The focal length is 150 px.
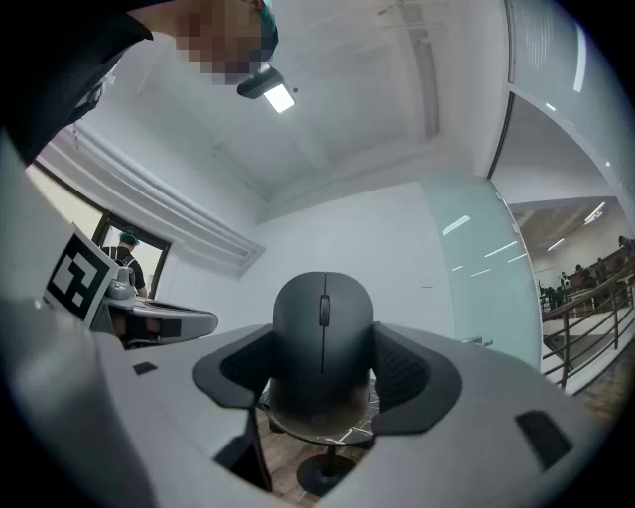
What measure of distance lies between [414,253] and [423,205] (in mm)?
501

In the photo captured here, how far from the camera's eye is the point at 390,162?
69.11 inches

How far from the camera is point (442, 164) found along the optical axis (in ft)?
4.24

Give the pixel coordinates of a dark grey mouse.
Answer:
(323, 336)

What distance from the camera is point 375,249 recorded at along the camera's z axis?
1.31 meters

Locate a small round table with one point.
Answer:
(355, 434)

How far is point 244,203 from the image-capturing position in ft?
7.40

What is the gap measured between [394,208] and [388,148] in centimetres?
122.0

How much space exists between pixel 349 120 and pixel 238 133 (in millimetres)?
1571

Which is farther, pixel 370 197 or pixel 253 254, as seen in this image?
pixel 253 254

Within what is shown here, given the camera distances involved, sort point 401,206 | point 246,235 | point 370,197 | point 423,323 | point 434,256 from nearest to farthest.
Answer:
1. point 423,323
2. point 434,256
3. point 401,206
4. point 370,197
5. point 246,235

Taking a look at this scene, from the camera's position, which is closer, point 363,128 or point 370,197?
point 370,197

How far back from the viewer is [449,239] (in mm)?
1020

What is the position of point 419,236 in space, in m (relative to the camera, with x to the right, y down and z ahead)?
(0.864, -0.134, 1.163)

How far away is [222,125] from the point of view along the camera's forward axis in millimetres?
1489

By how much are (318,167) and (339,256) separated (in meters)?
1.51

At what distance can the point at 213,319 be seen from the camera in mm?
160

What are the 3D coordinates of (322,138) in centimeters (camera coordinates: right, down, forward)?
(4.4, -165.9, 188.0)

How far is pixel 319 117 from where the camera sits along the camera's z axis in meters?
1.60
